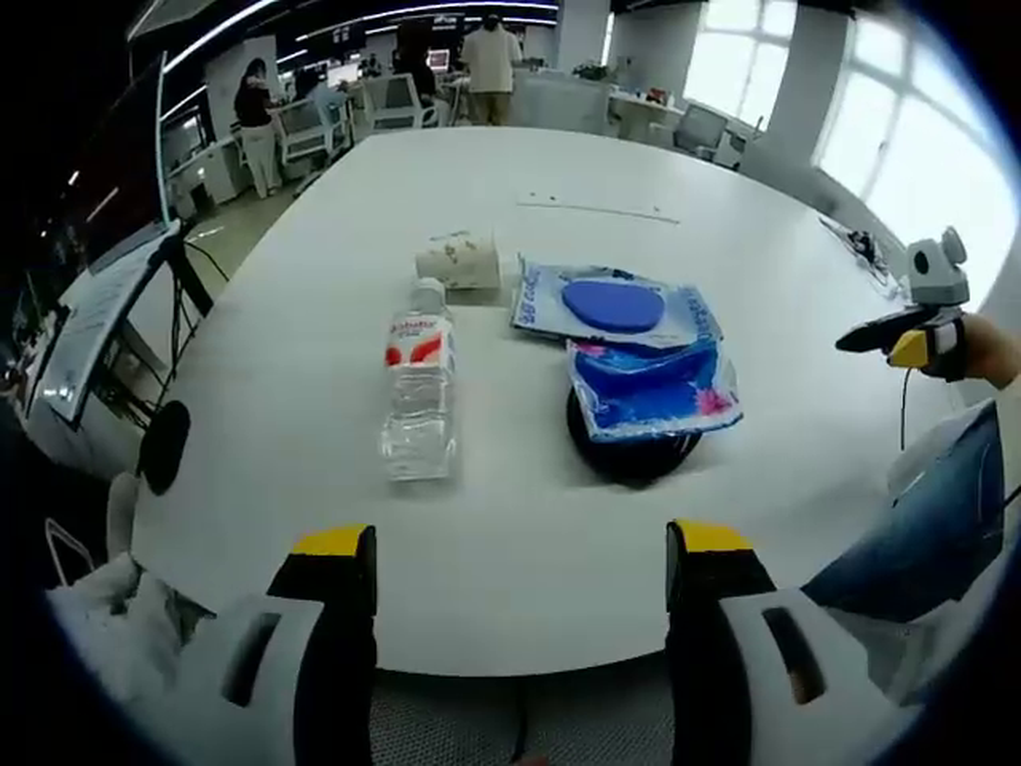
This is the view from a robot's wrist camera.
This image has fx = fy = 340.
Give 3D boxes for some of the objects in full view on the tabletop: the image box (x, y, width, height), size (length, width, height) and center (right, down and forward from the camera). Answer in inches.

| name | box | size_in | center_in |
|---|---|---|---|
| clear plastic bottle | [380, 278, 76, 202] | [6.5, 2.0, 2.3] | [-2.5, -0.4, 10.1] |
| blue and white packet | [568, 340, 175, 102] | [5.6, 3.8, 2.3] | [4.4, 0.2, 10.0] |

